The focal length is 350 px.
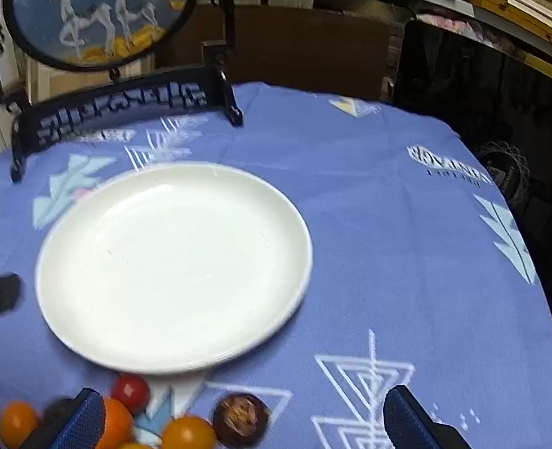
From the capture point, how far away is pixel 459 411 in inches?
8.97

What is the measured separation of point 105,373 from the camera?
232 mm

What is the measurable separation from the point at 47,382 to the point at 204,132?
0.432 meters

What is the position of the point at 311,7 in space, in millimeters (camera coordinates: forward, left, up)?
(1077, -143, 795)

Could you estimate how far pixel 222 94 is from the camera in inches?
22.48

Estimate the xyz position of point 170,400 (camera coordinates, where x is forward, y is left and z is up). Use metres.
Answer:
(0.224, 0.077, -0.128)

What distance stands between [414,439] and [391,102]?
1230mm

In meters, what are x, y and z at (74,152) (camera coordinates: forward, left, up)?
(0.484, 0.315, 0.129)

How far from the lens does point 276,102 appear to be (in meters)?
0.648

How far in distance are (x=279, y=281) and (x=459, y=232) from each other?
24.6cm

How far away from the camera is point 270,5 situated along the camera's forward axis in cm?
105.5

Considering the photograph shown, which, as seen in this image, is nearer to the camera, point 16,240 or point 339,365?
point 339,365

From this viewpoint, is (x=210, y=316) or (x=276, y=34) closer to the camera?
(x=210, y=316)

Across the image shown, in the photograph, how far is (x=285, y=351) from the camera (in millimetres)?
264

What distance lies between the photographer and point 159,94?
545mm

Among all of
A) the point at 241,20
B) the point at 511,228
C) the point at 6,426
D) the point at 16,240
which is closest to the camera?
the point at 6,426

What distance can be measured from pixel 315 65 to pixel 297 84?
9.9 cm

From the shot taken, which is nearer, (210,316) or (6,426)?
(6,426)

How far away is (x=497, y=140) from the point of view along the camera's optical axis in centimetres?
106.3

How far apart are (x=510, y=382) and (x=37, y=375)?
16.73 inches

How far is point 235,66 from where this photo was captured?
1164 millimetres

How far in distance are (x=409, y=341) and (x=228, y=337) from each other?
158 millimetres

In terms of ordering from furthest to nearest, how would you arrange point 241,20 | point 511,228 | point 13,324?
point 241,20 > point 511,228 > point 13,324
